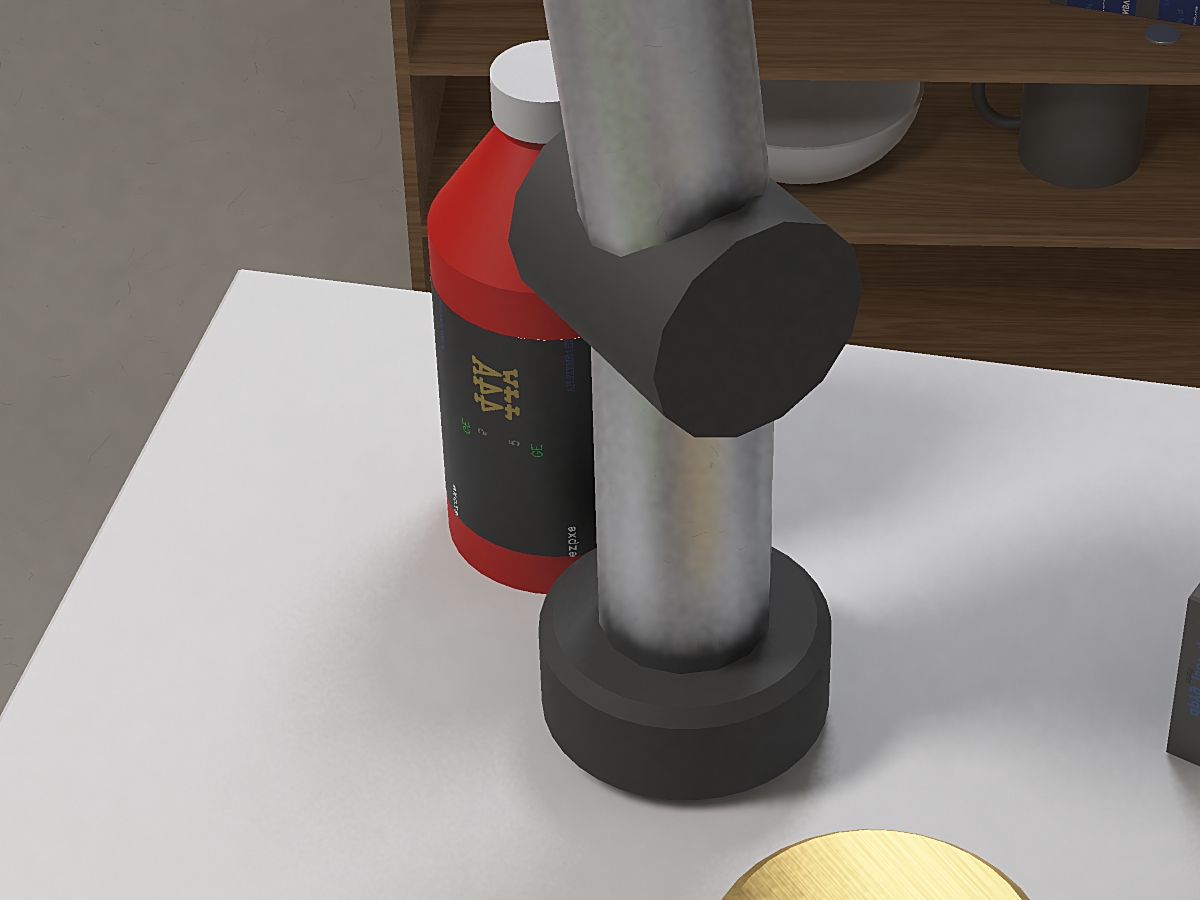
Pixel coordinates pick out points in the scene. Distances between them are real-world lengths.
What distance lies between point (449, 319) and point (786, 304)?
0.456 ft

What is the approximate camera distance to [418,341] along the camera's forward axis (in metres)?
0.962

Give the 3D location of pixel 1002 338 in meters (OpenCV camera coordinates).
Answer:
(0.296, -0.082, 2.205)

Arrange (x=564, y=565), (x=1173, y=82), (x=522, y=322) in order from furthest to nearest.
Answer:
(x=1173, y=82)
(x=564, y=565)
(x=522, y=322)

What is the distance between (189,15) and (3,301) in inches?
17.95

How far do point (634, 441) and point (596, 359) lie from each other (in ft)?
0.074

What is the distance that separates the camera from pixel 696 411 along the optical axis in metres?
0.717

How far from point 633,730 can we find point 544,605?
0.166ft

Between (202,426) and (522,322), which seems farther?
(202,426)

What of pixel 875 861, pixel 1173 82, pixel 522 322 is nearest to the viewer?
pixel 875 861

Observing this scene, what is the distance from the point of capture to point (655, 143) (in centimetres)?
68.1

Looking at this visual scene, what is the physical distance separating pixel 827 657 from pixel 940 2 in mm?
1313

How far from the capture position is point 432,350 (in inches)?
37.74

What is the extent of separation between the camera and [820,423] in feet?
3.040

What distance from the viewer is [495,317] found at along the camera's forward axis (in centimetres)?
80.9

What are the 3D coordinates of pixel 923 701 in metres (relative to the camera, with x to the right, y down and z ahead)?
(0.090, 0.070, 0.833)

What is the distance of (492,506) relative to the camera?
2.806ft

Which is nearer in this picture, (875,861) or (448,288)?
(875,861)

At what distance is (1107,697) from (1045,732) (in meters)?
0.023

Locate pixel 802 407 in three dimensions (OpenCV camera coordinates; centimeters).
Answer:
(6.3, -1.3, 93.3)

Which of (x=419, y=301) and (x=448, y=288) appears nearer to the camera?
(x=448, y=288)

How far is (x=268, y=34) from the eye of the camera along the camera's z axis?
9.228 feet

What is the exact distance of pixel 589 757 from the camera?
0.805m
